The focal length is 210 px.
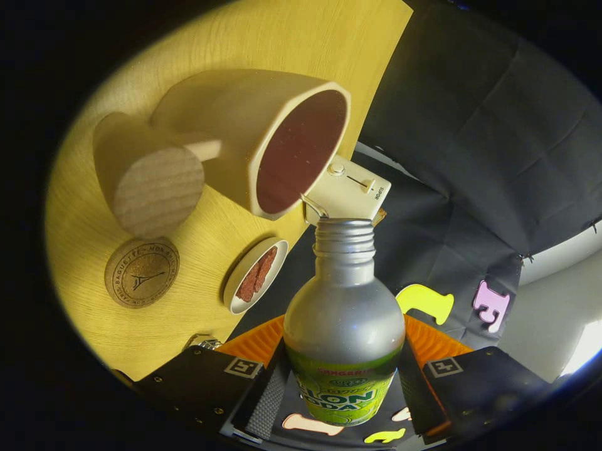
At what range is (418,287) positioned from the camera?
64.9 centimetres

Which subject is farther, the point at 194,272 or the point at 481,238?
the point at 481,238

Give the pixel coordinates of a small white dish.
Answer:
[255,275]

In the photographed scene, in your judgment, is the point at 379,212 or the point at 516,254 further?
the point at 516,254

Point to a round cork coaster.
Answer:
(141, 274)

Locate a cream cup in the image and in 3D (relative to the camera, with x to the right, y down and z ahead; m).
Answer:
[260,138], at (-0.012, -0.027, 0.051)

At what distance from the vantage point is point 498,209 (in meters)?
0.66

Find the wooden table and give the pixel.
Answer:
(217, 43)

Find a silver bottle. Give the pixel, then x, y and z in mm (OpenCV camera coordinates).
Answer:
(344, 313), at (18, 45, 82)

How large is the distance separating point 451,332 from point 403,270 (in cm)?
43.0

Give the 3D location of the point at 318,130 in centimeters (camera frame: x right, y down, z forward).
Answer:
(0.7, -6.0, 10.1)

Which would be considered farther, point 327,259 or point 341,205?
point 341,205

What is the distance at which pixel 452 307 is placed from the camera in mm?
628

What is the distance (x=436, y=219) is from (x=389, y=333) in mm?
908

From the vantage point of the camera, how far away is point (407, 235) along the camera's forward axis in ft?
2.45

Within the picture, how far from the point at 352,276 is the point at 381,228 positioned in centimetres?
72.0

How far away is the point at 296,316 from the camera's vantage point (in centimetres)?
9.3

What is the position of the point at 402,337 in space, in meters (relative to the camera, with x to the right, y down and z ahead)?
(0.051, 0.069, 0.084)

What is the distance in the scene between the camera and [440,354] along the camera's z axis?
6.4cm

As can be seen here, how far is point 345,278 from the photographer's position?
3.55 inches

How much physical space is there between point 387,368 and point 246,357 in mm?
74

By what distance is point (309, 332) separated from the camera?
3.30 inches
